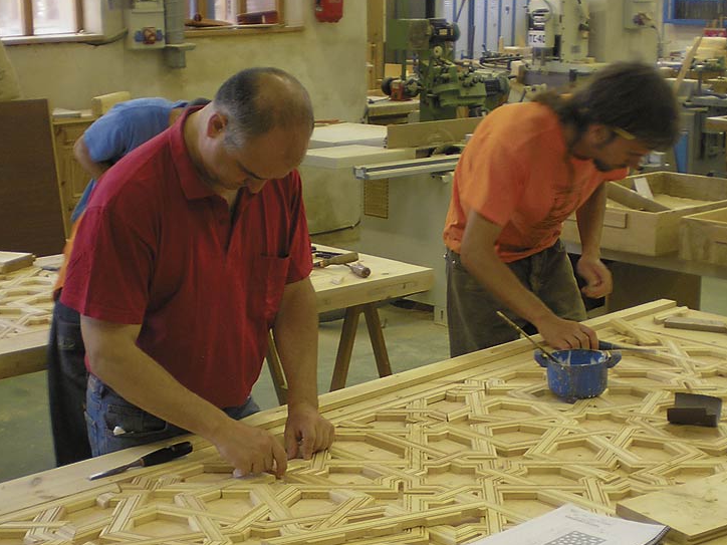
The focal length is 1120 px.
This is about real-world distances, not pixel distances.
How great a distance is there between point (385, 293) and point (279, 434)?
4.98 ft

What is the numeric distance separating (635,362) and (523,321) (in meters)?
0.59

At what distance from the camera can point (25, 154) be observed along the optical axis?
588 cm

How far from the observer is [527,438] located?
2.37m

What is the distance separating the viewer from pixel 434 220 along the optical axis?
615 cm

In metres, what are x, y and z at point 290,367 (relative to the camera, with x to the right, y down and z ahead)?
(-0.16, 0.21, 2.48)

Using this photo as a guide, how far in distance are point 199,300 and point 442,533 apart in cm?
71

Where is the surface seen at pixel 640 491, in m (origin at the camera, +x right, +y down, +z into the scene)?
(0.51, 0.41, 2.10)

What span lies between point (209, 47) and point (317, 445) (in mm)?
5851

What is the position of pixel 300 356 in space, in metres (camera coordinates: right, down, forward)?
(-0.14, 0.19, 2.49)

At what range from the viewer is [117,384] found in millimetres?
2122

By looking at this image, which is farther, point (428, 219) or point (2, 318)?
point (428, 219)

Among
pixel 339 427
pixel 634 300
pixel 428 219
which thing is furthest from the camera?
pixel 428 219

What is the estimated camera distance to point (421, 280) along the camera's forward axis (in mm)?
3975

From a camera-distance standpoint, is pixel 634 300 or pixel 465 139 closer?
pixel 634 300

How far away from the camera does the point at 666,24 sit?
586 inches

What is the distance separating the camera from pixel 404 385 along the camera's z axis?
8.79 feet

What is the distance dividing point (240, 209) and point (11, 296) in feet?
5.40

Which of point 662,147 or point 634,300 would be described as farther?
point 634,300

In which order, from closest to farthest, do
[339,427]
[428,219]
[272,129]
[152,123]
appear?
[272,129] → [339,427] → [152,123] → [428,219]

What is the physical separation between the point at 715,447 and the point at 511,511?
535 mm

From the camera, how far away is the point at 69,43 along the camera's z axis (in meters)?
7.06

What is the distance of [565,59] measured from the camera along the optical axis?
901 cm
